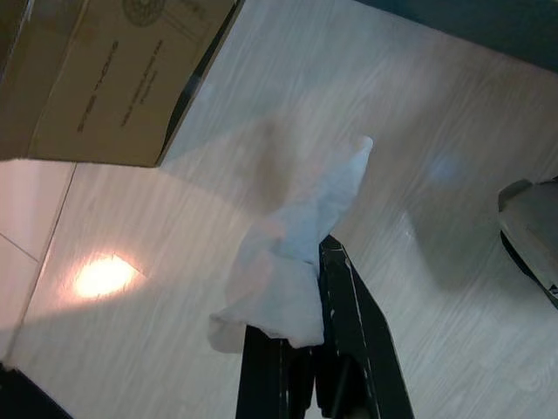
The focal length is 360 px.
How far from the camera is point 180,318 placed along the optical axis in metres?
0.801

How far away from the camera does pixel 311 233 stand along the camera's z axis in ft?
0.267

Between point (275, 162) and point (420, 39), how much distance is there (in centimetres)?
35.6

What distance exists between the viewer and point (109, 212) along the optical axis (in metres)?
0.853

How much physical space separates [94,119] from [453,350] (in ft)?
2.427

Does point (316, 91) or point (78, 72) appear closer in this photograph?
point (78, 72)

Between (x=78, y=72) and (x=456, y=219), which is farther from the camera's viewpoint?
(x=456, y=219)

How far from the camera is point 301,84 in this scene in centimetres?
72.8

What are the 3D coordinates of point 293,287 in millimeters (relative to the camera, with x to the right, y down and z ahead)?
(2, 16, 70)

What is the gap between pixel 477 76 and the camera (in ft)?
2.099

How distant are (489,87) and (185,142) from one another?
612 millimetres

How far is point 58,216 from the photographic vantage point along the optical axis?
2.929 feet

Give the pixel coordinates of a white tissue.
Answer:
(289, 253)

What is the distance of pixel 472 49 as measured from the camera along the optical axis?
63.6cm

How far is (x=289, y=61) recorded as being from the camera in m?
0.736

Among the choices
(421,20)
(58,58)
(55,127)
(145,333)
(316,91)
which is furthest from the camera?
(145,333)

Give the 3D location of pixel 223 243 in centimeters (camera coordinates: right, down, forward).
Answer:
(-13.1, 8.5, 77.3)

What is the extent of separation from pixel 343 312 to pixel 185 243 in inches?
30.25
